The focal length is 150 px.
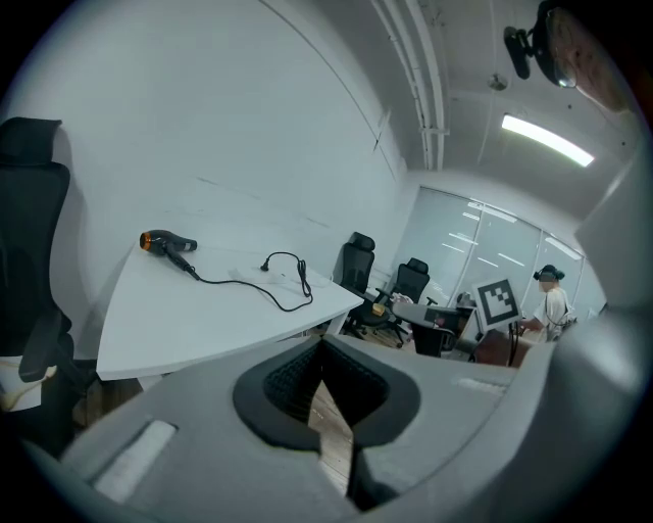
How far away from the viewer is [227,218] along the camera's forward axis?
673mm

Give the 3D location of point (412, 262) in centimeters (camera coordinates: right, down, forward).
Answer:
(132.3, 3.9, 214.2)

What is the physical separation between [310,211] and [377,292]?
1.350 m

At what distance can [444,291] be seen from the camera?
2008mm

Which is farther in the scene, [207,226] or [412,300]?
[412,300]

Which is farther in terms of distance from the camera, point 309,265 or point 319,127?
point 309,265

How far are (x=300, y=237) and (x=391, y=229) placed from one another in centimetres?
196.4

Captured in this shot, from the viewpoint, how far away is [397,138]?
1.713m

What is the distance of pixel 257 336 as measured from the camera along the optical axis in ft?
0.996

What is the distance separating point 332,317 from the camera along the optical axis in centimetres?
53.8

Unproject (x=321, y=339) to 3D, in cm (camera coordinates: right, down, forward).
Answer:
(-0.2, 5.5, 9.8)

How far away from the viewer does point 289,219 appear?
3.175ft

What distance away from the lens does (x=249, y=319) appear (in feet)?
1.129

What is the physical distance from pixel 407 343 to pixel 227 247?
2.396m

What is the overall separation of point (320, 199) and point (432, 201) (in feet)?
7.015

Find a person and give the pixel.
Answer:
(551, 299)

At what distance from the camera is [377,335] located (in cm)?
190.3

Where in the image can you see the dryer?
(164, 242)

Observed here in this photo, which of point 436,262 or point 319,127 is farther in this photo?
point 436,262
